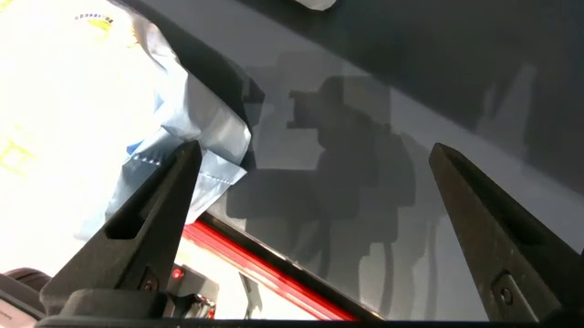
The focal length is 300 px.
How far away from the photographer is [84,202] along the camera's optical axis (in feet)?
0.34

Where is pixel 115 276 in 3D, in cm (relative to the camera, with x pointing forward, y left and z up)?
(6.5, 3.9, -2.5)

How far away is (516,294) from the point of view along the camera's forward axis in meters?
0.07

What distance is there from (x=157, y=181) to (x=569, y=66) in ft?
0.89

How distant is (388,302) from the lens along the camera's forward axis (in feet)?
0.61

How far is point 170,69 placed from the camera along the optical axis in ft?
0.35

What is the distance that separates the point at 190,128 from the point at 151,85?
0.070ft

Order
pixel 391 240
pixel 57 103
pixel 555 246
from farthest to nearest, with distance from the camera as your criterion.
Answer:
pixel 391 240 → pixel 57 103 → pixel 555 246

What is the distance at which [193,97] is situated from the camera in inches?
4.54

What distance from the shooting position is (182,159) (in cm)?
10.7

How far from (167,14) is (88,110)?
0.480 ft

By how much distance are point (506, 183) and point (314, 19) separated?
173mm

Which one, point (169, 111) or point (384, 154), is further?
point (384, 154)

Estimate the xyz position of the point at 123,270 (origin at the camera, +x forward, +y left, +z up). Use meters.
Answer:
(0.067, 0.038, -0.024)

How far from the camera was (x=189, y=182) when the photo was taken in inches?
4.41

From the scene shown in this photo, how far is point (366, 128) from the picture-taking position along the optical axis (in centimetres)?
20.1

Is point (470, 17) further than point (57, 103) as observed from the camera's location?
Yes

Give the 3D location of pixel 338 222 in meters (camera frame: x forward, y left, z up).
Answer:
(0.193, -0.031, -0.038)

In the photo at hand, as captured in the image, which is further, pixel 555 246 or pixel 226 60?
pixel 226 60

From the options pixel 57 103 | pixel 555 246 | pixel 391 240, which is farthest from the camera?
pixel 391 240

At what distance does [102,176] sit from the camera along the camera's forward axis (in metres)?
0.10

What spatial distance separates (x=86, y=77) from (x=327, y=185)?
14.1 centimetres

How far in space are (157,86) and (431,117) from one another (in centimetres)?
17.3
